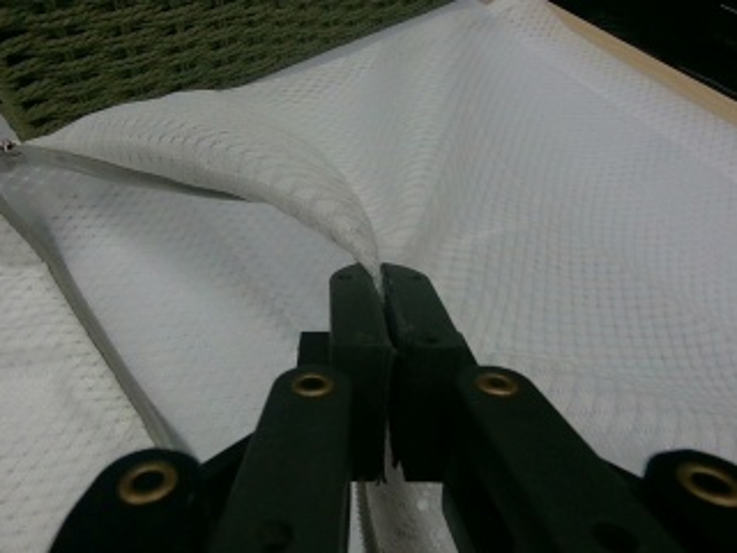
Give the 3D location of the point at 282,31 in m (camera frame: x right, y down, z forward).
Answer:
(-0.057, -0.160, 0.322)

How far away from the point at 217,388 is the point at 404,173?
0.16 metres

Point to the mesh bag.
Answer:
[593,231]

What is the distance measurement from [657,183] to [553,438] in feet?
0.98

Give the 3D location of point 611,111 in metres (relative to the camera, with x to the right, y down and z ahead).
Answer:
(0.164, -0.112, 0.352)

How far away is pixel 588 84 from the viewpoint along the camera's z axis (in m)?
0.37

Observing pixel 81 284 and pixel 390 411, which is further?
pixel 81 284

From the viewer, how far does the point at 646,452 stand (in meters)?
0.21

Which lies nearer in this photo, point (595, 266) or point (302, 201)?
point (302, 201)

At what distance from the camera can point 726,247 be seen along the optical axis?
285mm

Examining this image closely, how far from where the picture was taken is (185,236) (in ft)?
0.80

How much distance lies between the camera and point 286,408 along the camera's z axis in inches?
2.63

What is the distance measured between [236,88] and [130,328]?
0.18 m

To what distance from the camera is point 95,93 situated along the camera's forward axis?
260 millimetres

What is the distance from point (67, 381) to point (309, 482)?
18.2 cm

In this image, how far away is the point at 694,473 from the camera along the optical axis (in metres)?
0.06

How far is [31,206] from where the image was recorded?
0.24m

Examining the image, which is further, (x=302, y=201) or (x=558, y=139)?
(x=558, y=139)
